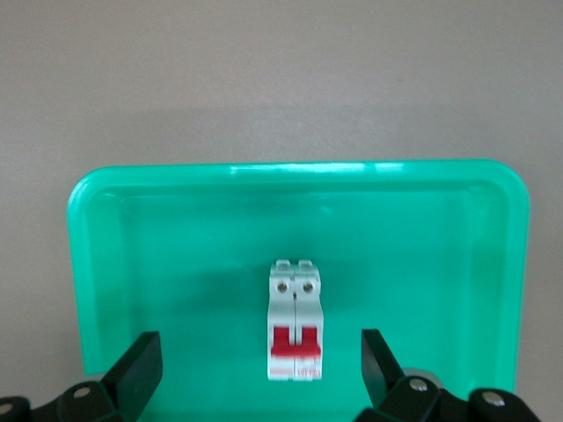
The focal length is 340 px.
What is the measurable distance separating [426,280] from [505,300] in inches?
2.21

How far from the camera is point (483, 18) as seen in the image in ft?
0.814

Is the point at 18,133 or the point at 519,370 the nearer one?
the point at 18,133

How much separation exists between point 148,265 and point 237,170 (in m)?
0.113

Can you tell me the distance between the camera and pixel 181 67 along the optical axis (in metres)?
0.255

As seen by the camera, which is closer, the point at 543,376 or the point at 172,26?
the point at 172,26

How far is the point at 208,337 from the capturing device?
287mm

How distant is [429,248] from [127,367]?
0.233 metres

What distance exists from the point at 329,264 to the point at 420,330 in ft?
0.316

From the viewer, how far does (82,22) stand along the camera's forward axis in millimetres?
250

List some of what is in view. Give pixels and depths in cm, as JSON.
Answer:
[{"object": "green tray", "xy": [176, 238], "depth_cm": 27.4}, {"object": "breaker", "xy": [296, 331], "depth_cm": 21.5}]

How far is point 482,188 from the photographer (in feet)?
0.823

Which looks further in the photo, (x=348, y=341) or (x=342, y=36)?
(x=348, y=341)

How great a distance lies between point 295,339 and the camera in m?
0.215

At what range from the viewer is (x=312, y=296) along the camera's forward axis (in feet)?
0.768

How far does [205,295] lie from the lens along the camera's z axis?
281 mm

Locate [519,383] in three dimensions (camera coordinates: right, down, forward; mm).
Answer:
(204, 148, 291)

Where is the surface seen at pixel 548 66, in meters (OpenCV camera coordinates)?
(0.198, -0.109, 0.253)
